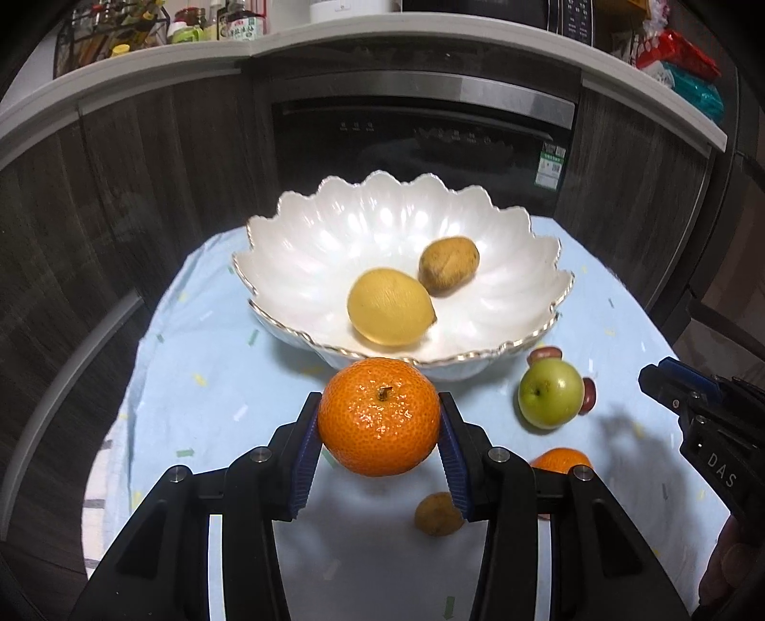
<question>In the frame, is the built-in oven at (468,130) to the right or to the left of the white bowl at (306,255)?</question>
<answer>Right</answer>
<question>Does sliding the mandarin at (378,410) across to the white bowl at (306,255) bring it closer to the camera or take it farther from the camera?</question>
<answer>Farther</answer>
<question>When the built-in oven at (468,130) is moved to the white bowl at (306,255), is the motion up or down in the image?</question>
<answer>Down</answer>
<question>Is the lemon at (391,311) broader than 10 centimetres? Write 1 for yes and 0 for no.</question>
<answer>0</answer>
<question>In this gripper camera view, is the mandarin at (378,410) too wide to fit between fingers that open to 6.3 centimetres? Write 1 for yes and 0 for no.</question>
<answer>0</answer>
